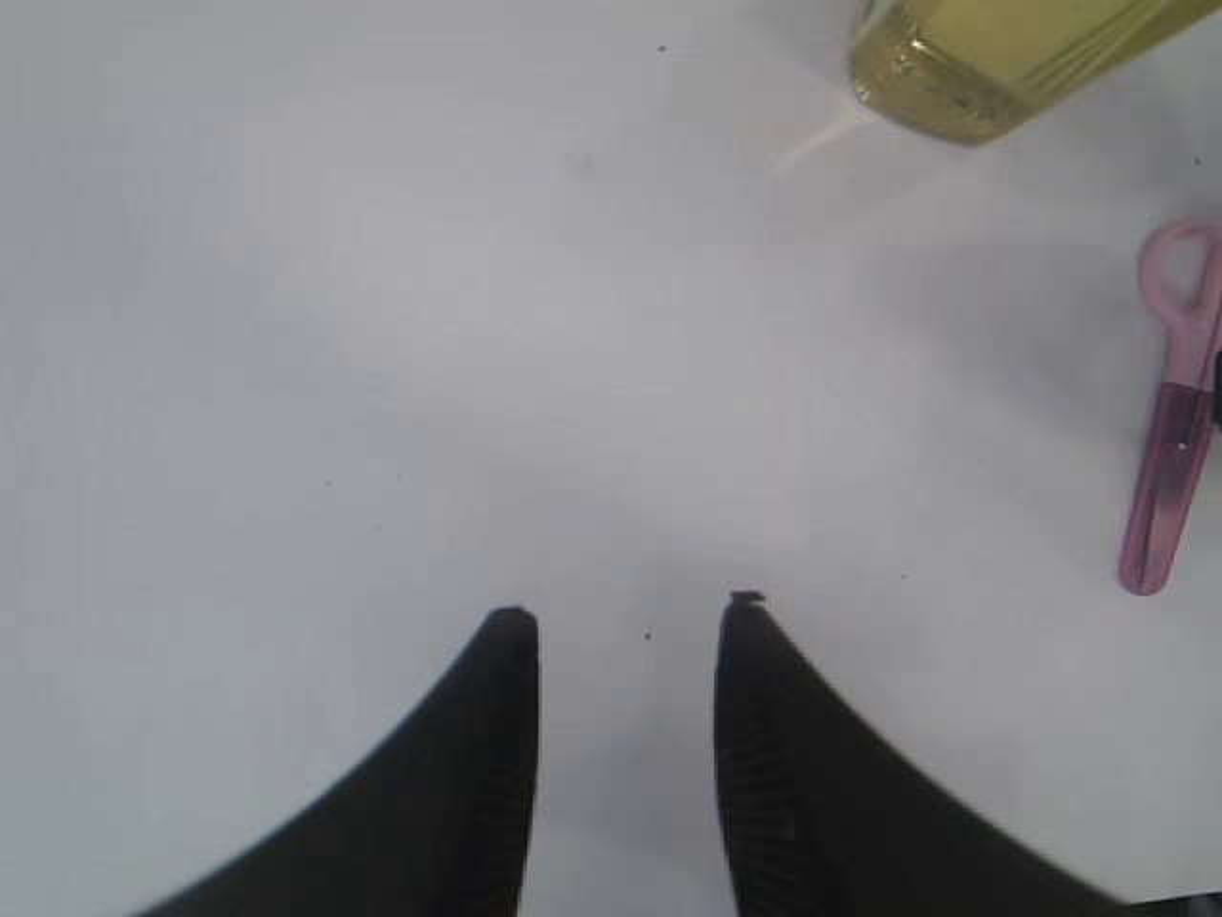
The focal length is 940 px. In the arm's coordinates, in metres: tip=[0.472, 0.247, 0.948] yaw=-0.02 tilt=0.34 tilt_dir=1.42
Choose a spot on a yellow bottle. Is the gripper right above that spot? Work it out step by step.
Yellow bottle: pixel (991, 58)
Where the gripper would land: (595, 508)
Error right in the image ≈ 0.106 m
Error up in the image ≈ 0.129 m
Image right, in the arm's axes = (cos(yaw), sin(yaw)) = (cos(-0.02), sin(-0.02)) = (1.000, -0.020)
Image up, in the arm's axes = (-sin(yaw), cos(yaw)) = (0.020, 1.000)
Move = error right · image right + error up · image up = 0.106 · (1.000, -0.020) + 0.129 · (0.020, 1.000) = (0.109, 0.127) m
New position = tip + move = (0.472, 0.247) + (0.109, 0.127) = (0.581, 0.374) m
Distance to move = √(0.109² + 0.127²) = 0.167 m
Lined up (within 0.02 m)? 0.167 ≥ 0.02, so no
